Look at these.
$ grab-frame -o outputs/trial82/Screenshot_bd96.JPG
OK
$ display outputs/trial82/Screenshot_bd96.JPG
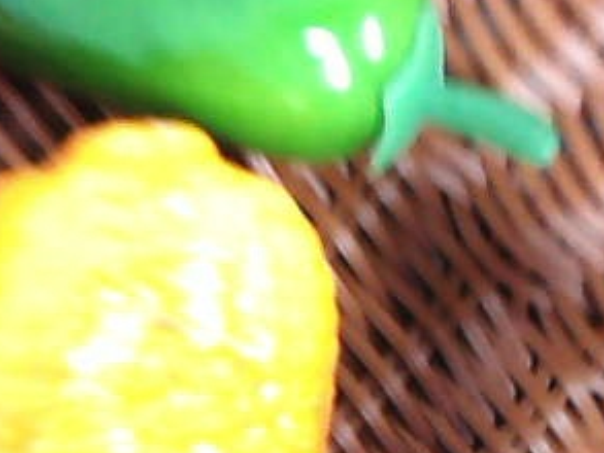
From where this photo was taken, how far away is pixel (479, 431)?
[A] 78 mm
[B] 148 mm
[B] 148 mm
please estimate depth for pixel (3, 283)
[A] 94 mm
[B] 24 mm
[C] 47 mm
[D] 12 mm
[A] 94 mm
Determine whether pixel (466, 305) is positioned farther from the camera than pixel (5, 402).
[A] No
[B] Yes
[B] Yes
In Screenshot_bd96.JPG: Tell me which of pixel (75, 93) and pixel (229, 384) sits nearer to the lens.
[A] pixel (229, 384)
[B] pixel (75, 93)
[A] pixel (229, 384)
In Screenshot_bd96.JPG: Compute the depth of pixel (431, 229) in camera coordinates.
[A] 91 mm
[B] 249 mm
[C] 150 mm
[C] 150 mm
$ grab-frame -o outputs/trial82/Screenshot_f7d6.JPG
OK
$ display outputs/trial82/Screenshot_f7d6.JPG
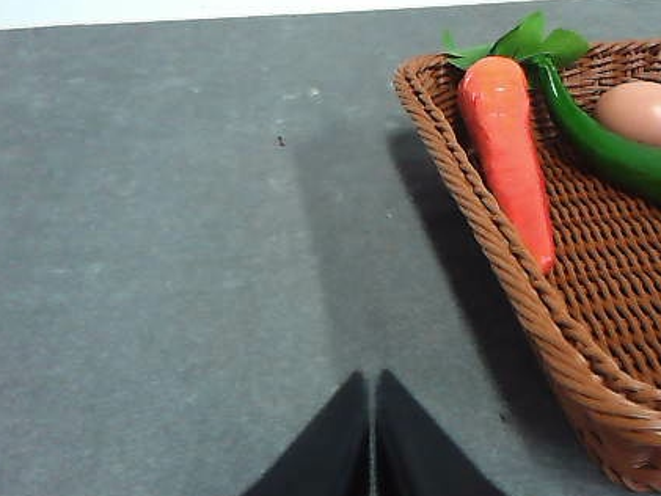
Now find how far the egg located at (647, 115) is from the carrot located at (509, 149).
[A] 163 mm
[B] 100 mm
[B] 100 mm
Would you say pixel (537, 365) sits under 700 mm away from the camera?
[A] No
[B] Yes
[B] Yes
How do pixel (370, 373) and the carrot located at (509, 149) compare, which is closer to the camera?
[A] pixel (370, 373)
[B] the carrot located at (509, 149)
[A] pixel (370, 373)
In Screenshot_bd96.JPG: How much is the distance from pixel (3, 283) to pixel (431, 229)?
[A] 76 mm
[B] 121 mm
[A] 76 mm
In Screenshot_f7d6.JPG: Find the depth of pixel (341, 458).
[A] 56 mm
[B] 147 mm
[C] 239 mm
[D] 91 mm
[D] 91 mm
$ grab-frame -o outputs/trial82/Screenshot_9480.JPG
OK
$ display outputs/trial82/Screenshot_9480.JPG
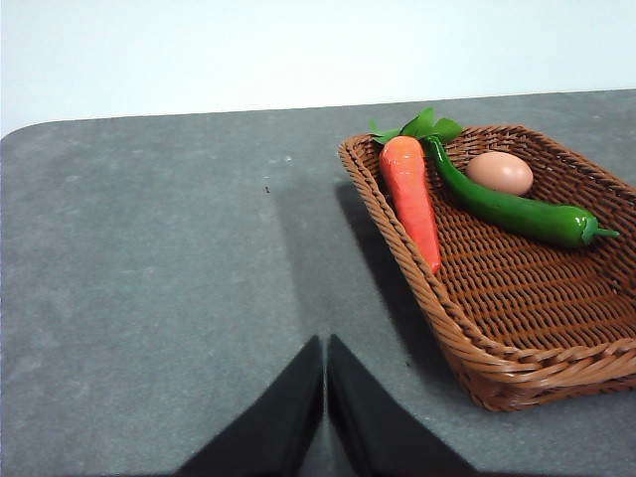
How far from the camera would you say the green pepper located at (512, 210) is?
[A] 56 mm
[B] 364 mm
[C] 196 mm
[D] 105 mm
[B] 364 mm
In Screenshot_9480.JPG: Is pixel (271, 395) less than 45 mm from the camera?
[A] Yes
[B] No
[B] No
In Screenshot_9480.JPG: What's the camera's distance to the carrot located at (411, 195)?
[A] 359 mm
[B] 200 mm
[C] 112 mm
[A] 359 mm
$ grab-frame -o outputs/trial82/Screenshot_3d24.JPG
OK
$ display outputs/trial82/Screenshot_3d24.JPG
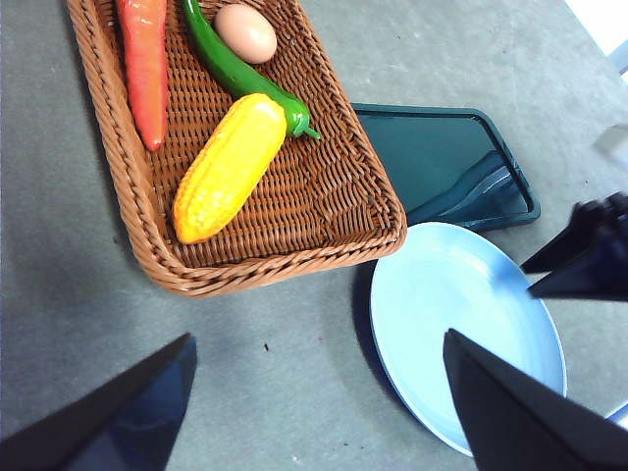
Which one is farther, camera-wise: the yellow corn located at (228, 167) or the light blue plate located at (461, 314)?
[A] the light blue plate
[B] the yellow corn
[A] the light blue plate
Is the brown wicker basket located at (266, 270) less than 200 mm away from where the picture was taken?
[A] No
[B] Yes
[A] No
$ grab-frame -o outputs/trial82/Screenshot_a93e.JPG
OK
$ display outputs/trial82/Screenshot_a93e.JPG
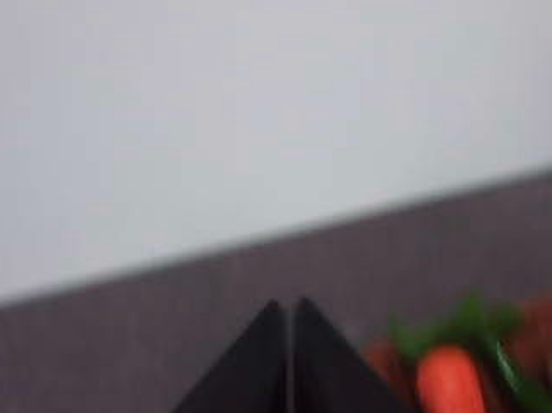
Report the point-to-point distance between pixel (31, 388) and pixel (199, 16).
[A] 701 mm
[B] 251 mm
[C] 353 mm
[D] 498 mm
[C] 353 mm
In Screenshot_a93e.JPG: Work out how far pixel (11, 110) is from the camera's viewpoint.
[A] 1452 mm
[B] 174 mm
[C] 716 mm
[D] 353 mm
[C] 716 mm
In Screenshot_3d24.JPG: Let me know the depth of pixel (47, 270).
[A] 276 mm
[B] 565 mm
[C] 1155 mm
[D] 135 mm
[A] 276 mm
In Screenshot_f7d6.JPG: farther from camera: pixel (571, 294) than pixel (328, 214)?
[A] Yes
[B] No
[B] No
